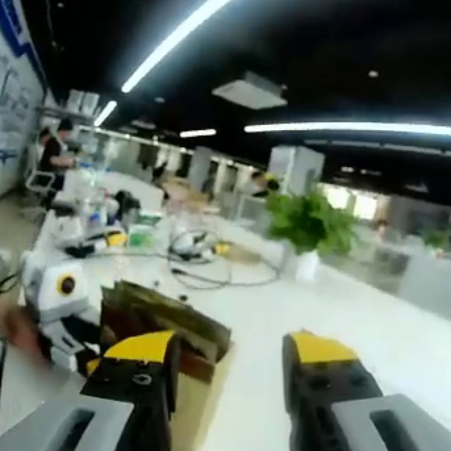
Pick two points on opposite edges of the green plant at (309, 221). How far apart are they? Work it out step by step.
Actual size ~ 20.7 cm
Opposite edges: (309, 252), (311, 191)
Apparent size = sqrt((311 - 309)**2 + (252 - 191)**2) = 61 px
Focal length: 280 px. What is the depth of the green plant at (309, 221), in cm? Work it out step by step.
Depth = focal length * actual size / apparent size = 280 * 20.7 / 61 = 95.0 cm
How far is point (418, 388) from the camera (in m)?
0.348
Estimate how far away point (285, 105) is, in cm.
443.2
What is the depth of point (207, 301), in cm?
63.6
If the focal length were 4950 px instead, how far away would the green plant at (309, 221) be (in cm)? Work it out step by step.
Depth = focal length * actual size / apparent size = 4950 * 20.7 / 61 = 1679.8 cm
